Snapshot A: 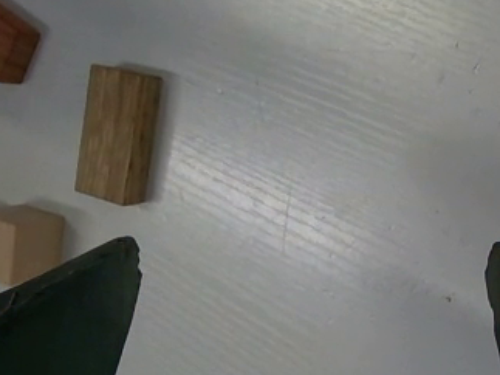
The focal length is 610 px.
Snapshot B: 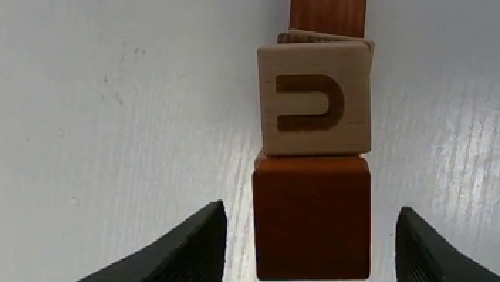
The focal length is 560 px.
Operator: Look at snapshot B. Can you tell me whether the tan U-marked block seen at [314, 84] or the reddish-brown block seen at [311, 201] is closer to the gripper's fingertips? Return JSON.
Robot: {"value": "reddish-brown block"}
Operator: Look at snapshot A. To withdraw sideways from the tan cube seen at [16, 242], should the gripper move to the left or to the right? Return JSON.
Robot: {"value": "right"}
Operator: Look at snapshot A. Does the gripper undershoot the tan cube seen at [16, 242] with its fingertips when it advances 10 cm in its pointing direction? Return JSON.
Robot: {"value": false}
